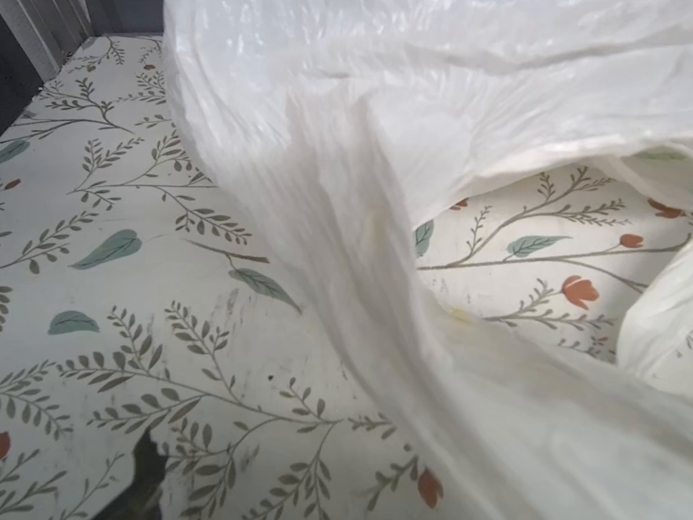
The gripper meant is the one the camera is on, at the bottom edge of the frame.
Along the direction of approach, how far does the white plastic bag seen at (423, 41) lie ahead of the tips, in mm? ~76 mm
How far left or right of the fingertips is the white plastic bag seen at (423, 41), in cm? Right: 1.8 cm
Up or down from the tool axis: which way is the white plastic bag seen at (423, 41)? Up
